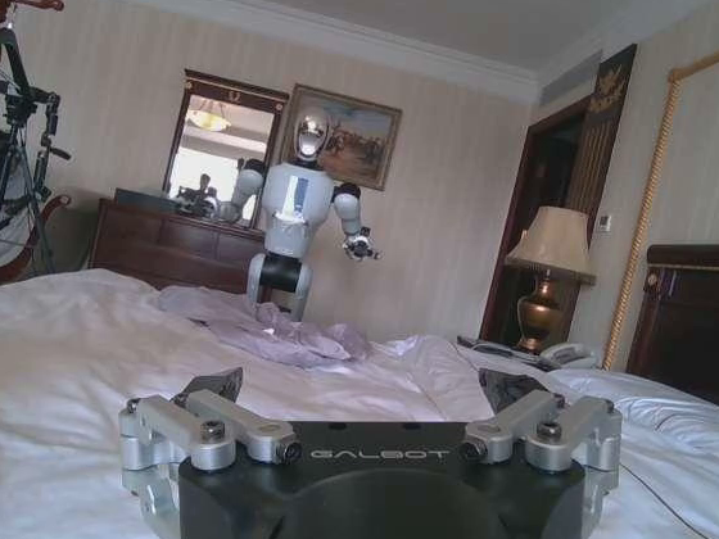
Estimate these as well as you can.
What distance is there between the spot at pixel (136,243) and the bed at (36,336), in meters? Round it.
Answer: 2.4
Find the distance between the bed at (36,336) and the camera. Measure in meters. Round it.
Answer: 0.8
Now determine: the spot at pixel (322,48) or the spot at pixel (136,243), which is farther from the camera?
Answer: spot at pixel (322,48)
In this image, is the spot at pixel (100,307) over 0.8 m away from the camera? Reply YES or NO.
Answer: YES
